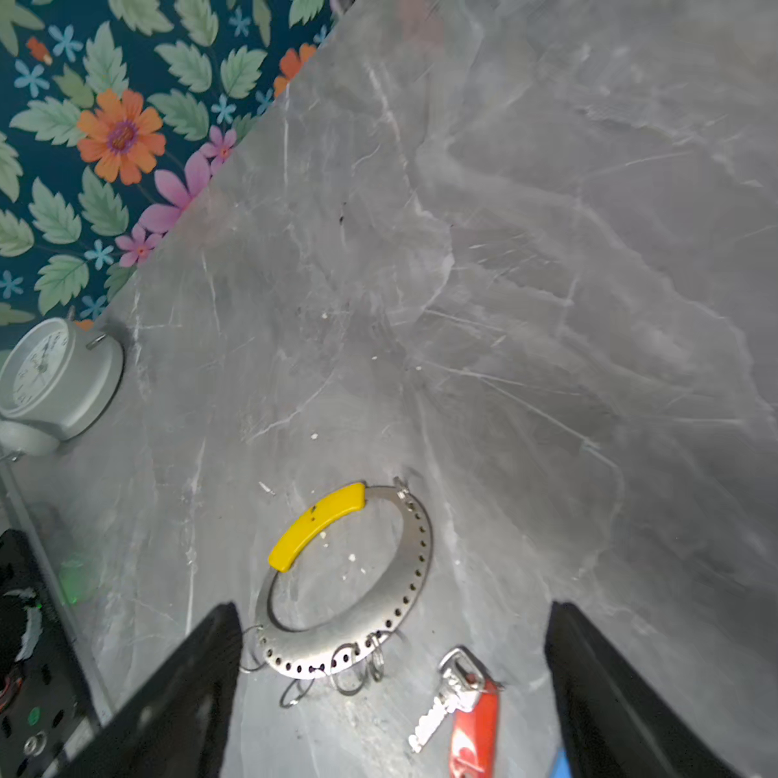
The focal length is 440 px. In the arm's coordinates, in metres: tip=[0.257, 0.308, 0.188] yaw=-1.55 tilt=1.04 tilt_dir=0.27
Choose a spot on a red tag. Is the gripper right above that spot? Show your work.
Red tag: pixel (476, 724)
Spot straight below the gripper: (512, 637)
Offset right in the image: about -0.024 m
Offset up in the image: about -0.037 m
Image right, in the arm's axes = (cos(yaw), sin(yaw)) = (cos(-1.55), sin(-1.55)) = (0.021, -1.000)
Image up, in the arm's axes = (-sin(yaw), cos(yaw)) = (1.000, 0.021)
Move = offset right * image right + offset up * image up = -0.024 * (0.021, -1.000) + (-0.037) * (1.000, 0.021) = (-0.038, 0.023) m
New position = tip + move = (0.257, 0.308) + (-0.038, 0.023) = (0.219, 0.331) m
Distance to move = sqrt((-0.038)^2 + 0.023^2) = 0.044 m
Lined up (within 0.02 m)? 0.044 >= 0.02, so no
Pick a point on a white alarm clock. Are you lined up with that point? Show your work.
White alarm clock: pixel (54, 377)
Spot straight below the gripper: (512, 637)
Offset right in the image: about -0.385 m
Offset up in the image: about 0.201 m
Image right, in the arm's axes = (cos(yaw), sin(yaw)) = (cos(-1.55), sin(-1.55)) = (0.021, -1.000)
Image up, in the arm's axes = (-sin(yaw), cos(yaw)) = (1.000, 0.021)
Move = offset right * image right + offset up * image up = -0.385 * (0.021, -1.000) + 0.201 * (1.000, 0.021) = (0.193, 0.389) m
New position = tip + move = (0.257, 0.308) + (0.193, 0.389) = (0.450, 0.697) m
Distance to move = sqrt(0.193^2 + 0.389^2) = 0.434 m
Lined up (within 0.02 m)? 0.434 >= 0.02, so no
